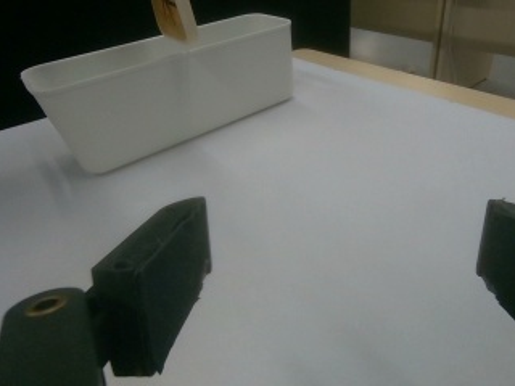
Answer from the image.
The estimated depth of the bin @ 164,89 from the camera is 35.1 centimetres.
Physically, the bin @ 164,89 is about 25.6 centimetres in length.
